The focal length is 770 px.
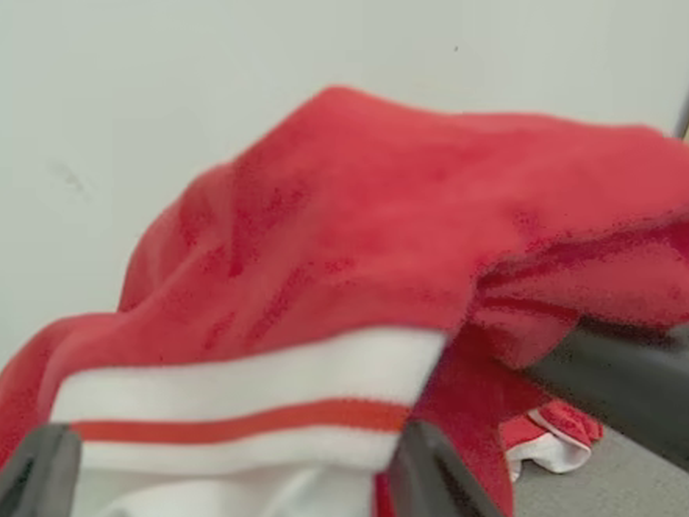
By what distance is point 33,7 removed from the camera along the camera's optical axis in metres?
0.547

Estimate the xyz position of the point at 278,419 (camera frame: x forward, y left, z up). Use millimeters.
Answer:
(108, 10, -23)

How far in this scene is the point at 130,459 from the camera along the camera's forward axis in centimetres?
11.1

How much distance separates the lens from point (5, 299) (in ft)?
1.978

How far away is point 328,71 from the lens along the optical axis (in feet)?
2.706

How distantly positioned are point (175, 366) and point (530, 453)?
16.30 inches

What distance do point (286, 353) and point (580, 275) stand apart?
0.161ft

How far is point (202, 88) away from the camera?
2.298 ft

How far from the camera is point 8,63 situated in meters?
0.544

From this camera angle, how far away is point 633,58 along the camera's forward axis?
136.2 centimetres

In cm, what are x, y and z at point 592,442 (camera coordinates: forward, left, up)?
(53.1, -16.0, -12.3)

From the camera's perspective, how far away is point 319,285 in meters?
0.111

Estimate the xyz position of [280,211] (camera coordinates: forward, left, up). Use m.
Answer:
(0.121, 0.010, 0.007)

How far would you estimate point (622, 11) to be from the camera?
4.263ft

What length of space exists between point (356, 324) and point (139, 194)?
60.6 cm

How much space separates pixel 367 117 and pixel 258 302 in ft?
0.116
